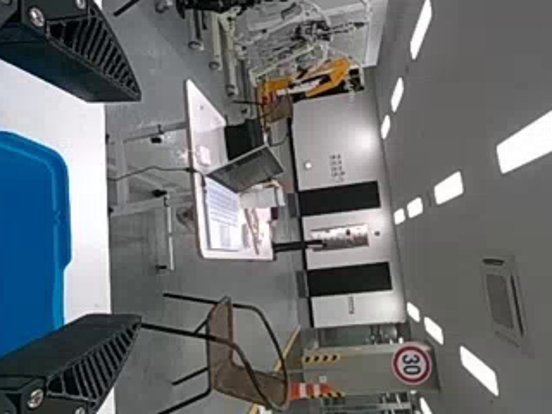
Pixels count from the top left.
Q: Say which is nearer to the lens: point (19, 173) or point (149, 23).
A: point (19, 173)
Q: is point (506, 221) closer than 5 metres to the camera
(yes/no)
A: yes
Q: Is point (30, 94) nearer than 1 metre to the camera or not? (yes/no)
A: yes
Q: How far is point (506, 221) located from point (61, 244)? (in m)
A: 4.06 metres
Q: From the camera, how far is point (337, 207)? (in m)
A: 8.56 metres
Q: Please give distance of point (30, 94) from point (487, 109). (in m)
A: 4.15 metres
Q: Work out whether point (61, 244) or point (487, 109) is the more distant one.
A: point (487, 109)
